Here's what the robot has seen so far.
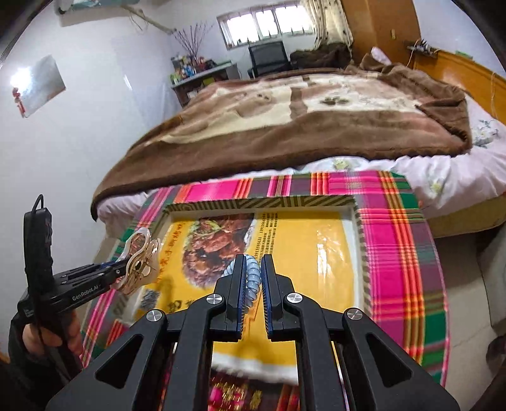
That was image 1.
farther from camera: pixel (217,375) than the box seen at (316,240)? no
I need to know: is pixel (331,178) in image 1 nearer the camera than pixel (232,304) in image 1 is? no
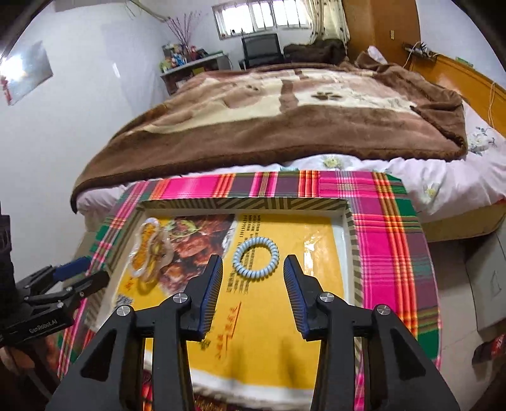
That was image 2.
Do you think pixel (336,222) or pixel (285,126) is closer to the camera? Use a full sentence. In the comparison between pixel (336,222) and pixel (285,126), the closer to the camera is pixel (336,222).
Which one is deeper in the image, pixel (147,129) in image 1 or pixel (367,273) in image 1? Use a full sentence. Comparing pixel (367,273) in image 1 with pixel (147,129) in image 1, the object at greater depth is pixel (147,129) in image 1.
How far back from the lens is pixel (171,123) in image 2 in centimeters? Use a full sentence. Along the camera's viewing axis, pixel (171,123) in image 2 is 64cm out.
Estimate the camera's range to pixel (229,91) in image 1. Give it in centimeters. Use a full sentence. The depth of pixel (229,91) in image 1 is 128cm.
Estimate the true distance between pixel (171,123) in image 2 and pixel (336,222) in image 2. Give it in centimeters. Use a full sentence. The distance separating pixel (171,123) in image 2 and pixel (336,222) in image 2 is roughly 67cm.
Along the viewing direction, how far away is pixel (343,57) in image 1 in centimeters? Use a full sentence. The range from the camera to pixel (343,57) in image 1 is 143cm.
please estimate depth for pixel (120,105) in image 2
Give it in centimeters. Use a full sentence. The distance between the camera and pixel (120,105) in image 2 comes out to 125cm.
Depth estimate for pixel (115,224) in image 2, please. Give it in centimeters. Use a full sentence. From the look of it, pixel (115,224) in image 2 is 33cm from the camera.
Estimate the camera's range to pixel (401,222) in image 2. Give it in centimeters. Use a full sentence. Measured from the camera, pixel (401,222) in image 2 is 22cm away.
